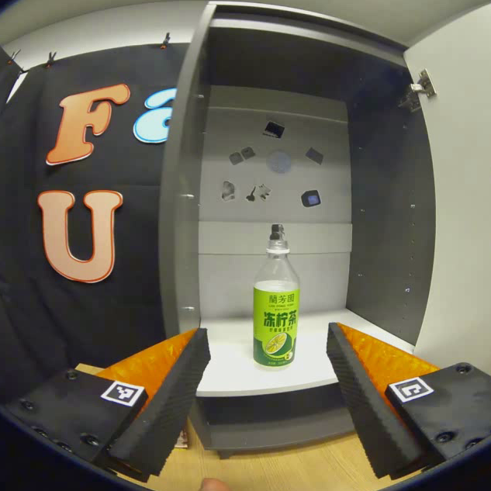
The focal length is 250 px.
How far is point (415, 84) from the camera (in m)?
0.306
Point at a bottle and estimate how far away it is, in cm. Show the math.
Location: (278, 283)
Opposite edges: (253, 294), (298, 296)
Span in pixels = sqrt((298 - 253)^2 + (296 - 294)^2) = 45 px
Physical span: about 5.9 cm
Distance from the camera = focal length * physical span / span in pixels = 250 * 5.9 / 45 = 32.8 cm
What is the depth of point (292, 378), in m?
0.274
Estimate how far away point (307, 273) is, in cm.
56.2
